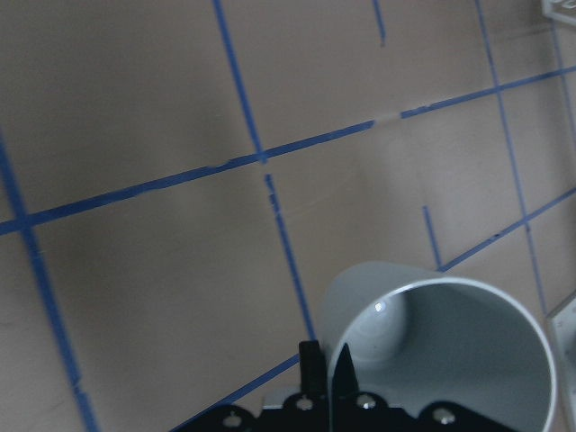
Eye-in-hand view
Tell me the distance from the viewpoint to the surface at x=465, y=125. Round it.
67 centimeters
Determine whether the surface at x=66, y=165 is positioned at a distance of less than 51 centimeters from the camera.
yes
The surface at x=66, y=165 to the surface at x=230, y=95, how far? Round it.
19 centimeters
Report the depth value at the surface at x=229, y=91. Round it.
46 centimeters
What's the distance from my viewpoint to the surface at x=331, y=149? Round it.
53 centimeters
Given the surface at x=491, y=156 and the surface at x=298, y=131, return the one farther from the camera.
the surface at x=491, y=156
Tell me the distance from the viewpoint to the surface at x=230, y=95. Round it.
46 centimeters
